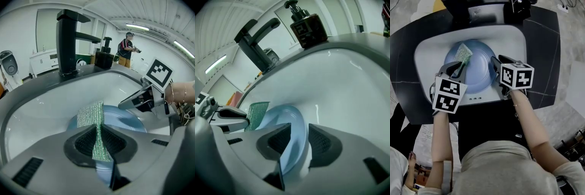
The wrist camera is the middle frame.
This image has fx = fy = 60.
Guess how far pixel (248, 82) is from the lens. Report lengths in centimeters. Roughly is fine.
About 369cm
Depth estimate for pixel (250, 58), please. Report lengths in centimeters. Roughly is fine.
About 15cm
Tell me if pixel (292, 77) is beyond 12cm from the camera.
Yes
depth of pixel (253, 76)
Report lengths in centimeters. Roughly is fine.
About 336cm
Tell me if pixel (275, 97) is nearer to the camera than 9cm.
No
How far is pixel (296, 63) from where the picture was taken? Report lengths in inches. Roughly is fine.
About 5in
